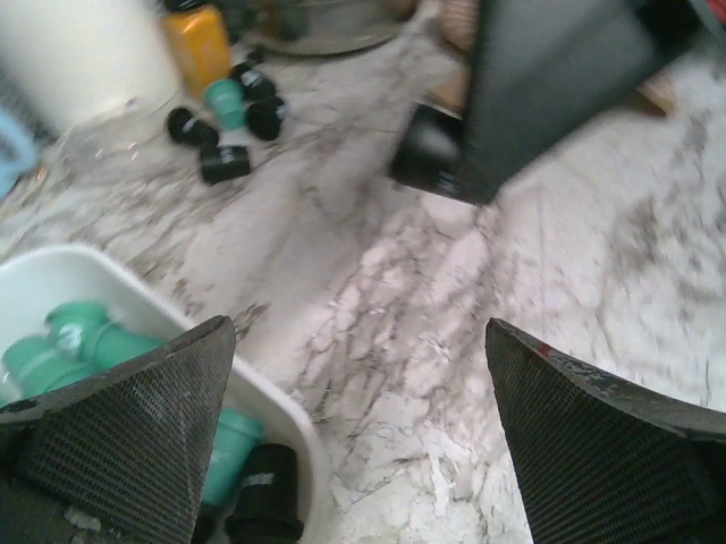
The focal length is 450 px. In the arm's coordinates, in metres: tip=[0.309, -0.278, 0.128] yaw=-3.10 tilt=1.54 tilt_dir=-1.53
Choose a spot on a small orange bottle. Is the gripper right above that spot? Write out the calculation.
Small orange bottle: pixel (193, 23)
Where the gripper would land: (362, 442)
Offset right in the picture ≈ -0.147 m
Offset up in the picture ≈ 0.345 m
Picture right, in the arm's axes = (cos(yaw), sin(yaw)) = (cos(-3.10), sin(-3.10)) = (-0.999, -0.042)
Picture up, in the arm's axes = (-sin(yaw), cos(yaw)) = (0.042, -0.999)
Move = offset right × picture right + offset up × picture up = -0.147 × (-0.999, -0.042) + 0.345 × (0.042, -0.999) = (0.161, -0.338) m
Target = tip + move = (0.309, -0.278) + (0.161, -0.338) = (0.470, -0.616) m
Length of the move = √(0.161² + (-0.338)²) = 0.374 m
Lined up (within 0.02 m)? 0.374 ≥ 0.02, so no
